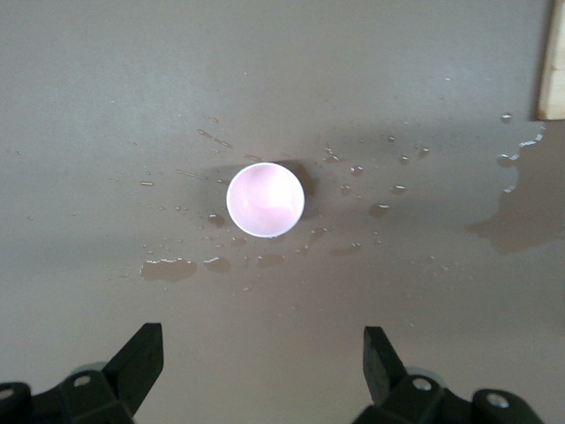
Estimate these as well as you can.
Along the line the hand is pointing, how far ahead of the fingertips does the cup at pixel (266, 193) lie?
Roughly 20.8 cm ahead of the tips.
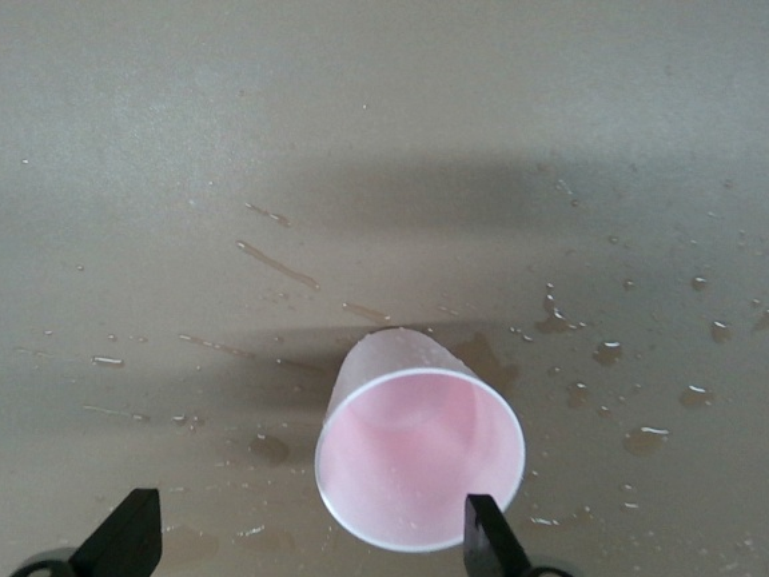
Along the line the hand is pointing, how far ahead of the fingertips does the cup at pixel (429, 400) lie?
Roughly 10.6 cm ahead of the tips.
